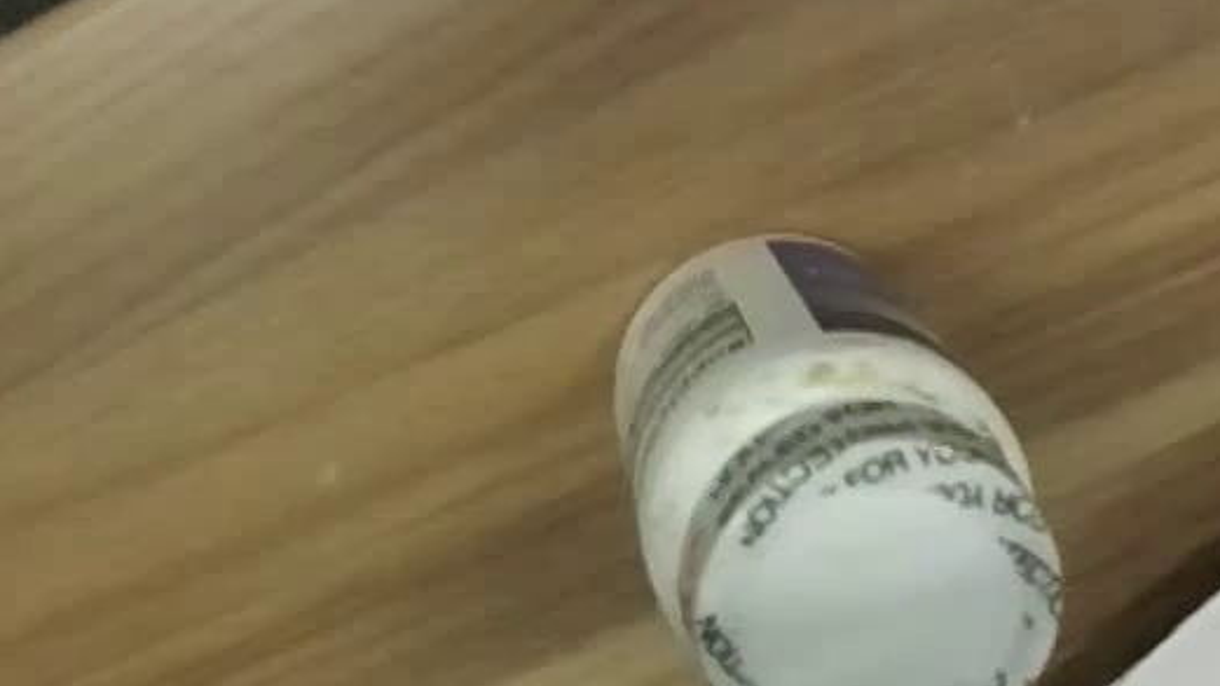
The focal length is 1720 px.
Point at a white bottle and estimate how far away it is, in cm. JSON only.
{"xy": [834, 504], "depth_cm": 17.8}
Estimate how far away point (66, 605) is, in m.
0.269
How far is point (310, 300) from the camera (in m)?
0.251
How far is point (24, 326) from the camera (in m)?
0.251
